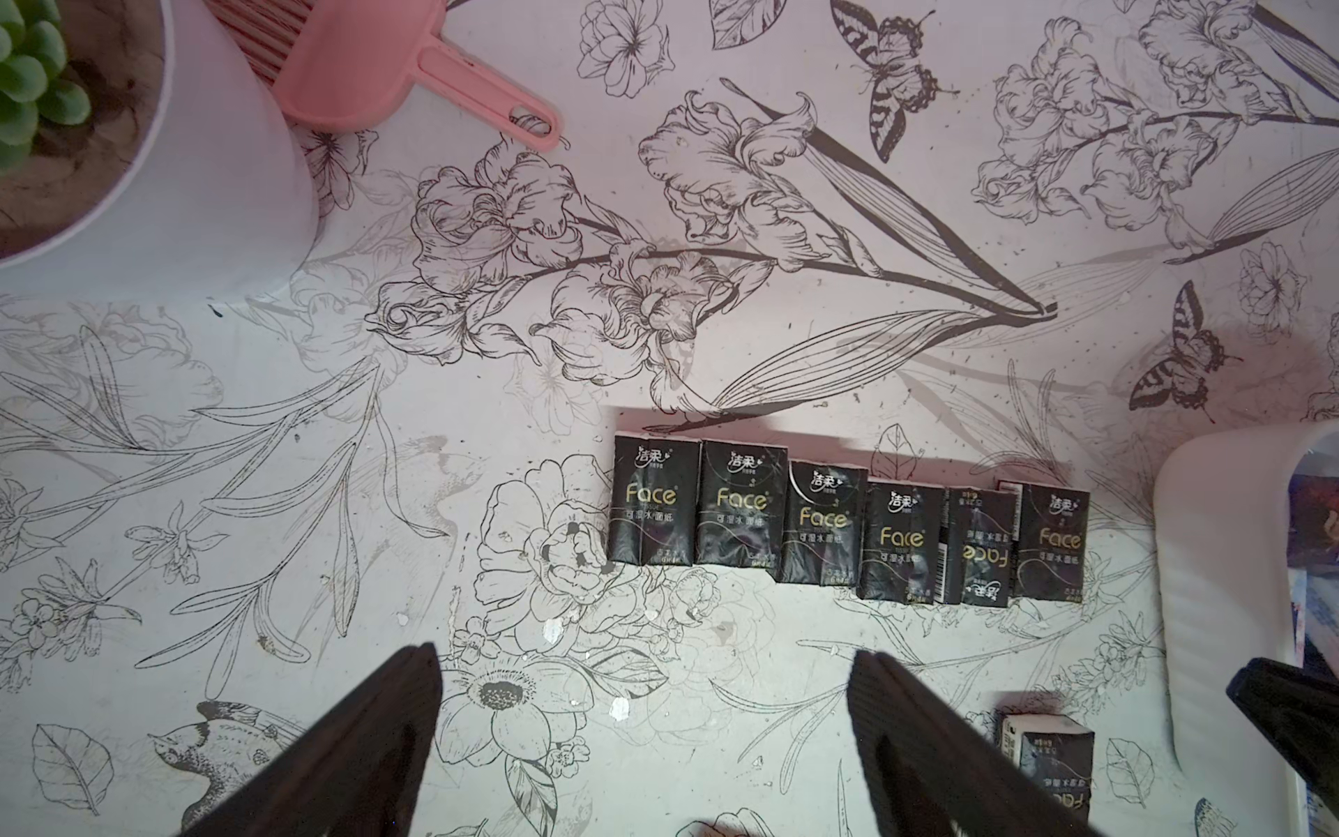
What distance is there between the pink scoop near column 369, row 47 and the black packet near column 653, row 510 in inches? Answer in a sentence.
Measured point to point, the pink scoop near column 369, row 47 and the black packet near column 653, row 510 are 10.6 inches apart.

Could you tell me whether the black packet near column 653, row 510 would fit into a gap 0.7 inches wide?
no

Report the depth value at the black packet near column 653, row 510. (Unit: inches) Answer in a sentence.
Along the camera's viewing axis, the black packet near column 653, row 510 is 9.6 inches out.

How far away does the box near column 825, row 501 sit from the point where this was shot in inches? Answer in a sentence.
The camera sees the box near column 825, row 501 at a depth of 10.0 inches.

